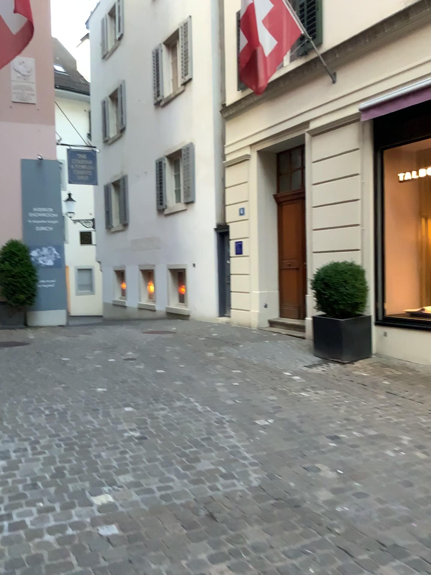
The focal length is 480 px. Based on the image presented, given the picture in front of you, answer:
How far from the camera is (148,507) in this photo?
2.58 meters

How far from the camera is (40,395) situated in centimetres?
461

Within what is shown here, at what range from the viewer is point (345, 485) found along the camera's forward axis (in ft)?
9.69

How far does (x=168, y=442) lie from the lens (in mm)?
3521

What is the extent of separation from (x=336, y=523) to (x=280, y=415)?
70.3 inches

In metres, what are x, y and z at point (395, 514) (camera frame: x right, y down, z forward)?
(0.99, 1.28, 2.63)

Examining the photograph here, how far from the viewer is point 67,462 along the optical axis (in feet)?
10.1

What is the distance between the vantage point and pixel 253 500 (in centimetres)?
270

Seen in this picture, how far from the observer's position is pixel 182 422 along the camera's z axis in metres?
3.98

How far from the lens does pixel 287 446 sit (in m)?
3.55

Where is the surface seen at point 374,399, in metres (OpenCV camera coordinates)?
(1.65, 1.22, 4.93)

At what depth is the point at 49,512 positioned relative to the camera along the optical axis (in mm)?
2471

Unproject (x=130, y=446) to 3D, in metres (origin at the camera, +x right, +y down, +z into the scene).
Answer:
(-0.60, 1.17, 3.39)

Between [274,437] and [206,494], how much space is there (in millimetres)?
1087
